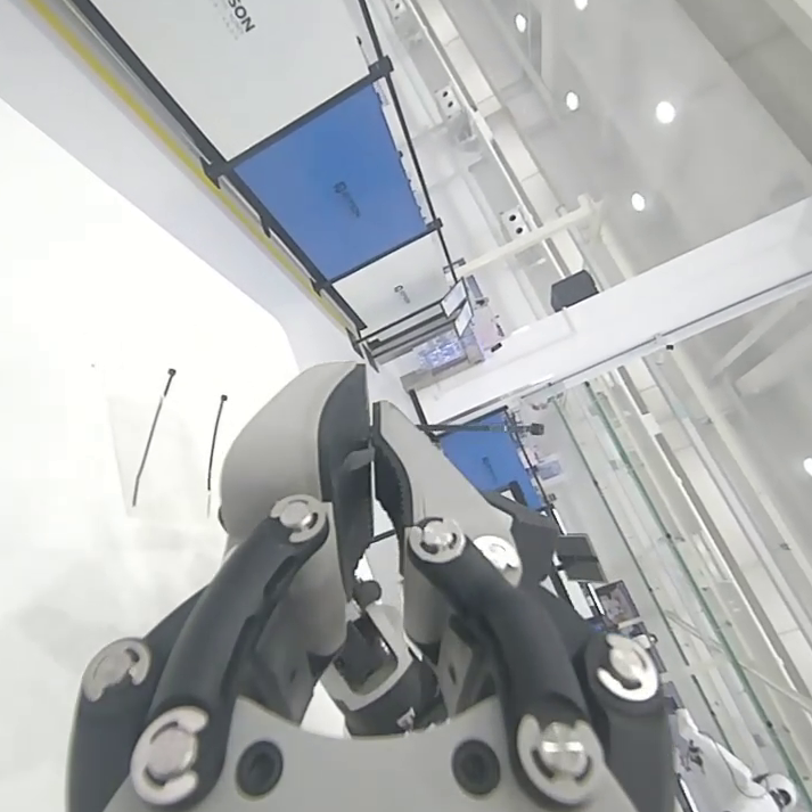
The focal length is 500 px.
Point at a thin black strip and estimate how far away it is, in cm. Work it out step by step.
Position in the image: (379, 70)
Edges: (237, 165), (389, 64)
Span in pixels = √((389 − 237)² + (165 − 64)²) = 182 px
Physical span ≈ 80.0 cm
Depth = focal length × physical span / span in pixels = 500 × 80.0 / 182 = 219.8 cm
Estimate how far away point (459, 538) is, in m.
0.085
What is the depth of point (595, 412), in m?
4.371
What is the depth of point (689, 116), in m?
3.187
